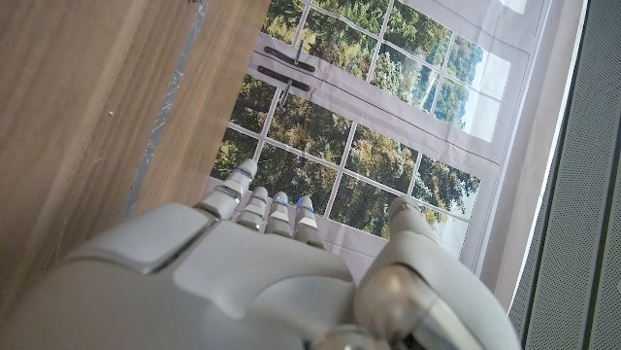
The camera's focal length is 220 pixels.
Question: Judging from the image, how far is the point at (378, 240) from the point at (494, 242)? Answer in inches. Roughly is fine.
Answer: 14 in

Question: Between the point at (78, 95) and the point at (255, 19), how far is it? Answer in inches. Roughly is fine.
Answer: 16 in

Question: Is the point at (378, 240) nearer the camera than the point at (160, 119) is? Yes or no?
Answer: no

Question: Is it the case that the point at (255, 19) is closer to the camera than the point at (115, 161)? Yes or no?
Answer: no

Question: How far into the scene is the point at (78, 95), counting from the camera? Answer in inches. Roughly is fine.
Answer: 5 in

